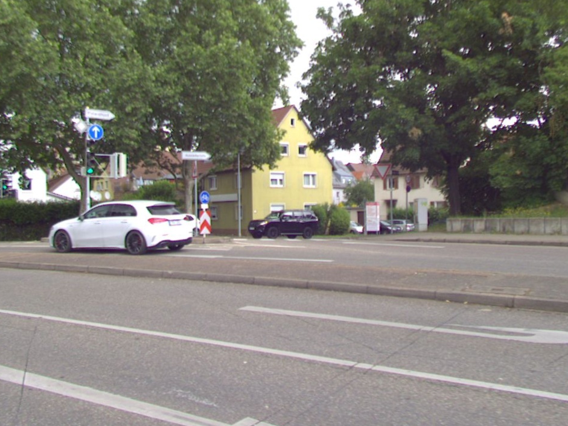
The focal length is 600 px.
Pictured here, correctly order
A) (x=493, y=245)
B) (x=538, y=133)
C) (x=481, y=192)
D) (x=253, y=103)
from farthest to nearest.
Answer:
(x=253, y=103), (x=481, y=192), (x=538, y=133), (x=493, y=245)

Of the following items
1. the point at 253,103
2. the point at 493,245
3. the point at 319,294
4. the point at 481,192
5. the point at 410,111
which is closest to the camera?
the point at 319,294

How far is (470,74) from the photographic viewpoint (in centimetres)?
2108

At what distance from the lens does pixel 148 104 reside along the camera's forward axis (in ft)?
110

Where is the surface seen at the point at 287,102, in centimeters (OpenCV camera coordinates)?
(21, -834, 4639)

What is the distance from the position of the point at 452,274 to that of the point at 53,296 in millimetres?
6821

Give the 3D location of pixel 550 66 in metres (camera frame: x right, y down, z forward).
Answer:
(9.77, -5.25, 22.15)

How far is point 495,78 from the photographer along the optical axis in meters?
21.2

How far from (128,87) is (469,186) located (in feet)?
65.5

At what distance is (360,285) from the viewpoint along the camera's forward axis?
29.6 feet

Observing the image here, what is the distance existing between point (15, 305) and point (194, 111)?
92.9ft

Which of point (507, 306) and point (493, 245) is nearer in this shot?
point (507, 306)

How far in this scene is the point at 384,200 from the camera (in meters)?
69.5

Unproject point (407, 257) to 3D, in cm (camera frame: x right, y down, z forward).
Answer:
(297, 103, 1457)

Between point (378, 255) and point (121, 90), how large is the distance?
2181 cm

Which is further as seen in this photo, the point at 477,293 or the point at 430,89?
the point at 430,89

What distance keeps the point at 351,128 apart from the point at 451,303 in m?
21.0

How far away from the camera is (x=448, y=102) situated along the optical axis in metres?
25.3

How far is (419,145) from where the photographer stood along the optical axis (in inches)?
952

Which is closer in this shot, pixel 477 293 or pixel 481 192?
pixel 477 293

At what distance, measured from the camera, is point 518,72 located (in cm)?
2150

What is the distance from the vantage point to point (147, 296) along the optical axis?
9351 millimetres

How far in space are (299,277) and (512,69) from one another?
14.4 metres
